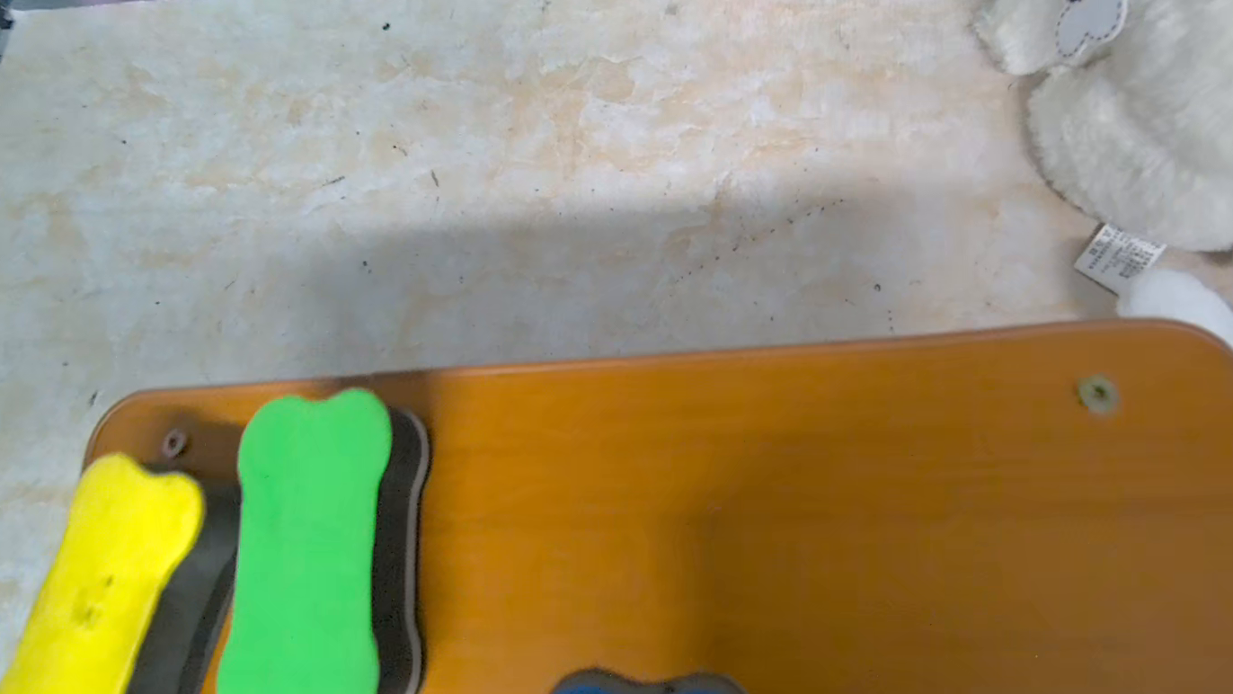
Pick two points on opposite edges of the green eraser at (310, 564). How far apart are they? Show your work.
True size: about 4.0 cm
Edges: (236, 563), (414, 567)
Size in pixels = sqrt((414 - 236)^2 + (567 - 563)^2) = 178 px
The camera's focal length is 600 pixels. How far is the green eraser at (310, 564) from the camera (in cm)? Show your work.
Distance from the camera = focal length * true size / size in pixels = 600 * 4.0 / 178 = 13.5 cm
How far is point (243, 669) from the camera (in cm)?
13.3
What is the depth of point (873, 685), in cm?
12.7
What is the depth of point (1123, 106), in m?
0.244
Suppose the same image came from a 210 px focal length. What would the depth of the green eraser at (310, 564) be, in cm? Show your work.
Distance from the camera = focal length * true size / size in pixels = 210 * 4.0 / 178 = 4.7 cm
